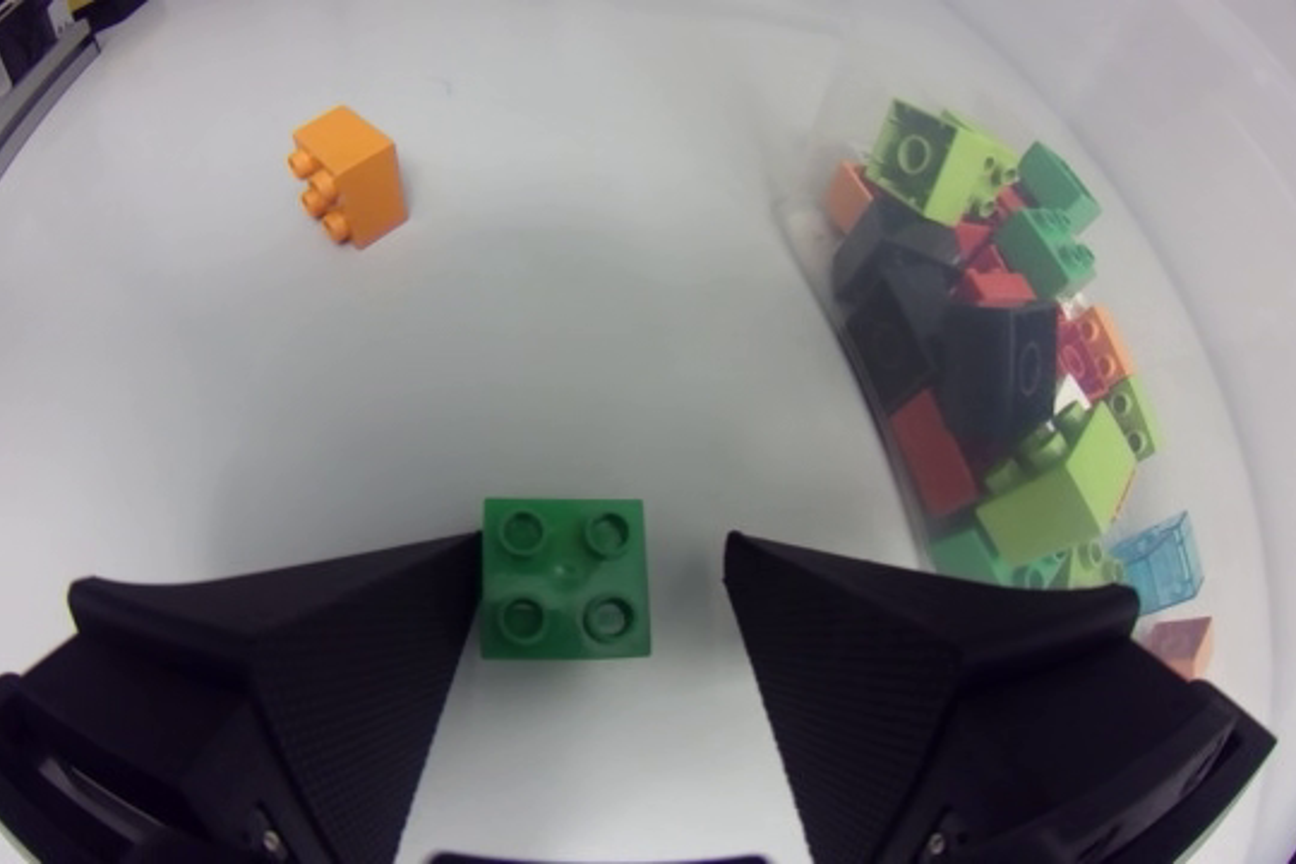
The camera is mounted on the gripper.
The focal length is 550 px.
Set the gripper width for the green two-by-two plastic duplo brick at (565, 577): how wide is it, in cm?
3.1 cm.

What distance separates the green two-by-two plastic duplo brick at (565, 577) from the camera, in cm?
9.9 cm.

